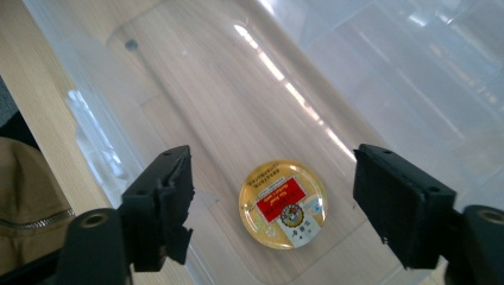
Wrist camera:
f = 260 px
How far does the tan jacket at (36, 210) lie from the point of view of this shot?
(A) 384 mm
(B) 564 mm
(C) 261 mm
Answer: (C)
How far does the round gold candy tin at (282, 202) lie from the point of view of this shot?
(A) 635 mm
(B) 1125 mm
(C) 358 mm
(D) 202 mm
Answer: (D)
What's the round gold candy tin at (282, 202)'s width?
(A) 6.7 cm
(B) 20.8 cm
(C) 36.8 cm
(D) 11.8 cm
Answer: (A)
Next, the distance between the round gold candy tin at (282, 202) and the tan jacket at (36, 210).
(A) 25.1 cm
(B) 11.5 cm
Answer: (A)
